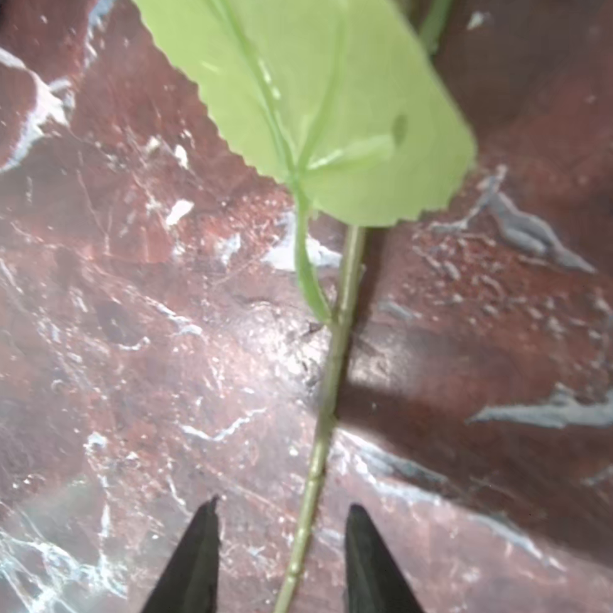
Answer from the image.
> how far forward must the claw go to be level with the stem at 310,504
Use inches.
approximately 0.8 in
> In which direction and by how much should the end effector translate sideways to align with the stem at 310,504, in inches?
0.3 in right
